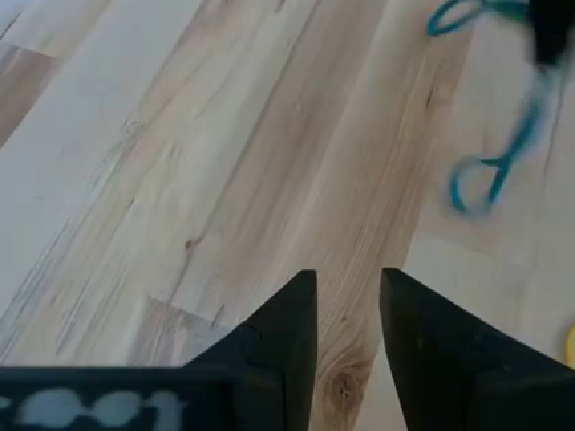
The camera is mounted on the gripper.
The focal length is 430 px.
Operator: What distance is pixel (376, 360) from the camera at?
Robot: 147 millimeters
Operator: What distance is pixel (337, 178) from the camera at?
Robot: 175 millimeters
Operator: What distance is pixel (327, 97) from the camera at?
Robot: 190 millimeters
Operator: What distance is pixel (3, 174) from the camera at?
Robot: 185 millimeters
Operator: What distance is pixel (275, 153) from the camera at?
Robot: 181 millimeters
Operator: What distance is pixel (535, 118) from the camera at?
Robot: 180 millimeters
